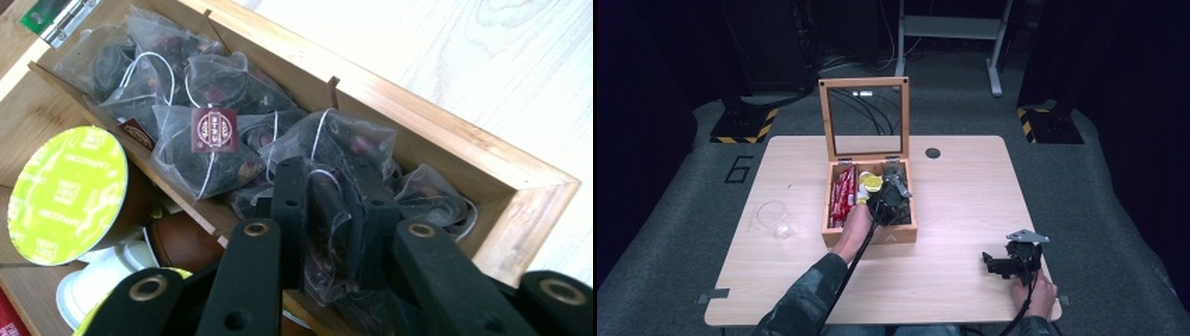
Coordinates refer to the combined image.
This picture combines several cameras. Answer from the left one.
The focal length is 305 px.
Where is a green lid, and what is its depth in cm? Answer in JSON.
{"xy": [66, 192], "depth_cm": 11.3}
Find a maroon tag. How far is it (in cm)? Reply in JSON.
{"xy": [214, 131], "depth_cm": 13.5}
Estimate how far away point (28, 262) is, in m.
0.137
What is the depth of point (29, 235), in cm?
11.1
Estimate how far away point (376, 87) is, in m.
0.108
